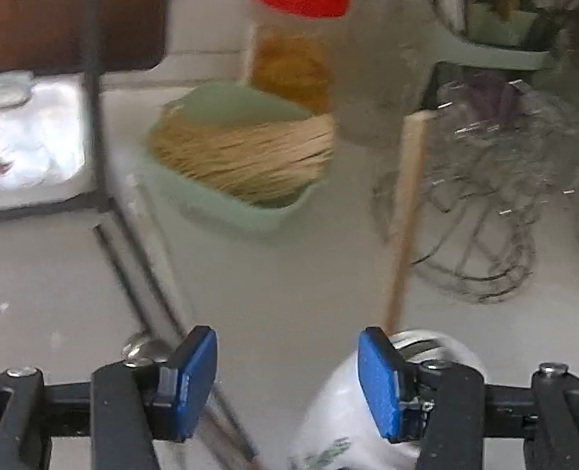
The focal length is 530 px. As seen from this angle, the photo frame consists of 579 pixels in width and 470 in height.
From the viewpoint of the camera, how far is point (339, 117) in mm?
552

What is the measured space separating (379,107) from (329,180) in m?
0.096

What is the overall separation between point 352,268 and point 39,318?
25.9 cm

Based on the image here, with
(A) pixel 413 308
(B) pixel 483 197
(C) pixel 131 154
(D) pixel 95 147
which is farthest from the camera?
(B) pixel 483 197

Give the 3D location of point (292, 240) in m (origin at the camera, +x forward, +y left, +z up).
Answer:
(0.464, -0.003, -0.004)

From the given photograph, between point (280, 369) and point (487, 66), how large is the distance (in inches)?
14.76

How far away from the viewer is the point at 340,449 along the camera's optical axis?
24.6 centimetres

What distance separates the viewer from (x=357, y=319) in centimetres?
42.4

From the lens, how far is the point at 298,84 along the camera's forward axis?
0.497 metres

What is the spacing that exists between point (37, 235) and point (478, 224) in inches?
16.44

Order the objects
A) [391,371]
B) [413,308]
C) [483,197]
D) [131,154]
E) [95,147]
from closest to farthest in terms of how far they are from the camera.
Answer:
[391,371] < [95,147] < [413,308] < [131,154] < [483,197]

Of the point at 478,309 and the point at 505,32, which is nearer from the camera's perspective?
the point at 478,309

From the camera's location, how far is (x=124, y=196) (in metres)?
0.453

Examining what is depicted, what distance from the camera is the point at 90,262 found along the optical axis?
40.5 centimetres

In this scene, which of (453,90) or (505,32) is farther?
(505,32)

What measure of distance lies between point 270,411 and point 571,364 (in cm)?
28.4

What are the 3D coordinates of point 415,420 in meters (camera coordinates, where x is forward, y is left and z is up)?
(0.105, -0.026, -0.039)

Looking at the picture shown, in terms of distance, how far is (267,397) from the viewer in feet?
1.197

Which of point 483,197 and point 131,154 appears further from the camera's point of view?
point 483,197

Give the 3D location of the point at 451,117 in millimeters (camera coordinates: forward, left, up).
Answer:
(420, -134, 97)

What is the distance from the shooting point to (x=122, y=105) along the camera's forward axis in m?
0.538

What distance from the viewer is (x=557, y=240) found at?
540mm

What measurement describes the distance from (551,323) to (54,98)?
54.0 centimetres
